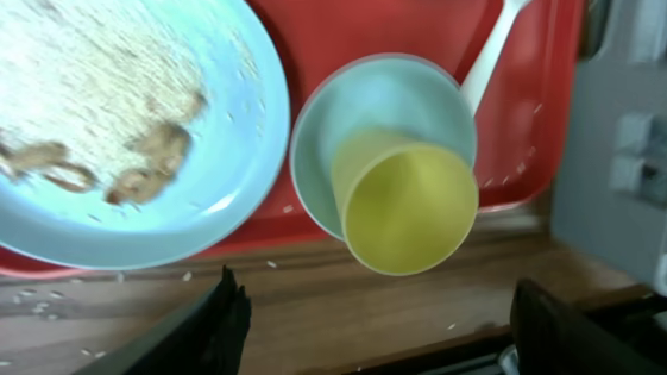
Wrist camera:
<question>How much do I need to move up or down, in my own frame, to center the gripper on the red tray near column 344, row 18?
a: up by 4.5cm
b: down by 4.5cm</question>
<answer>a</answer>
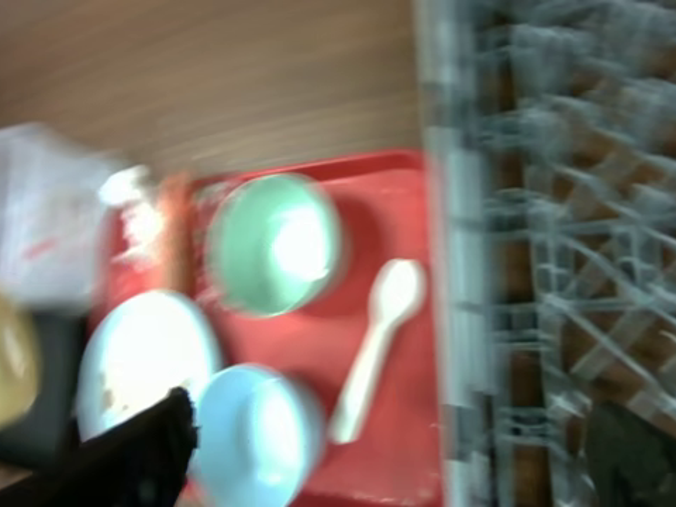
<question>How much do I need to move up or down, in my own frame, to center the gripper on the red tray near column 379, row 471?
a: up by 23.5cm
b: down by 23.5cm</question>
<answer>b</answer>
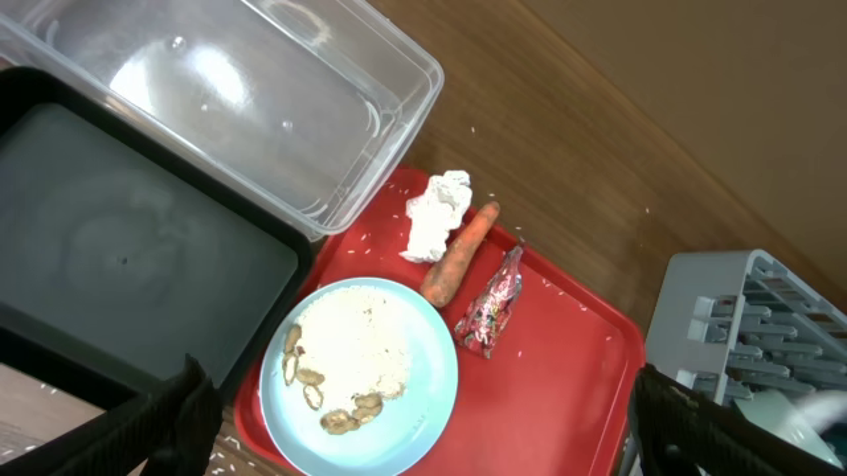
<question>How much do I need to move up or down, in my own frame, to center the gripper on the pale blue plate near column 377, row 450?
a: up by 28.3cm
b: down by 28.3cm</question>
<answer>b</answer>
